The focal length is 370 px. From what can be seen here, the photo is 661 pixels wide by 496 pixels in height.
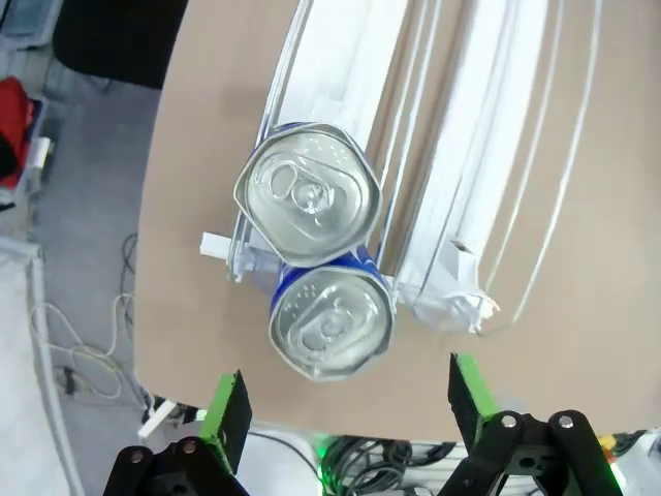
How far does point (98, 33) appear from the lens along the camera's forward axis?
61.4 centimetres

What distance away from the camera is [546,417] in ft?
1.238

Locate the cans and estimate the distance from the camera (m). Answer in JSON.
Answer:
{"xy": [331, 319], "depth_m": 0.148}

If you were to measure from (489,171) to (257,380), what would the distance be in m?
0.265

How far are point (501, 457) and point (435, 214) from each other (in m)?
0.218

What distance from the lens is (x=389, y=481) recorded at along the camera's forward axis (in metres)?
0.527

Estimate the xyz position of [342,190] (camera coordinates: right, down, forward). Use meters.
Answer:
(0.002, -0.028, 0.133)

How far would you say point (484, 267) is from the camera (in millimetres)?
303

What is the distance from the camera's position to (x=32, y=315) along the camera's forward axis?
3.954 feet

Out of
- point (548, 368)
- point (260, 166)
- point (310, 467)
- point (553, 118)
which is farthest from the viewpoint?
point (310, 467)

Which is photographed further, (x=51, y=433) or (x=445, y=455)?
(x=51, y=433)

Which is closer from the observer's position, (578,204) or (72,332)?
(578,204)

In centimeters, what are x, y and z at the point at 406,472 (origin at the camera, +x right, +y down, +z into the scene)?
(11.6, 34.7, 55.9)

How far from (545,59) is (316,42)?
0.192m

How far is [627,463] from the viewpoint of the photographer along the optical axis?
594 mm

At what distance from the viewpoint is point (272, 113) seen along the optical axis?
0.246m

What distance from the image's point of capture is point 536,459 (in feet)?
0.283

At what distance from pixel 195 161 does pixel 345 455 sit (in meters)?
0.438
